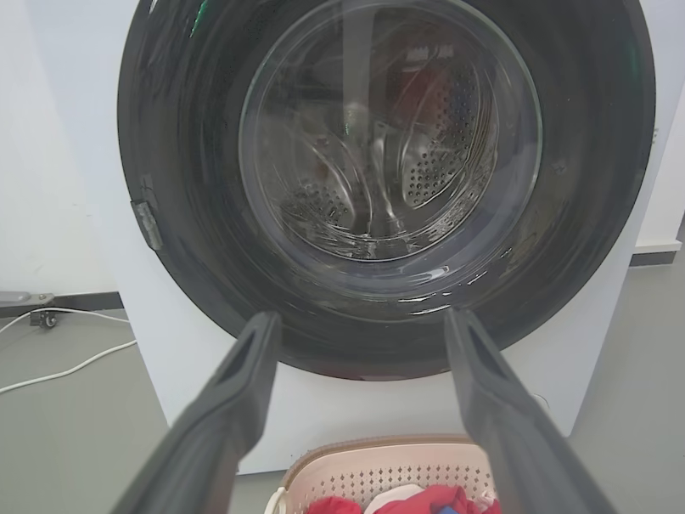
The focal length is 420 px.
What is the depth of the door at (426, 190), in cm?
39.7
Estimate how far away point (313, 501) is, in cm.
52.8
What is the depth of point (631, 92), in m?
0.362
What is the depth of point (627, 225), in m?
0.483
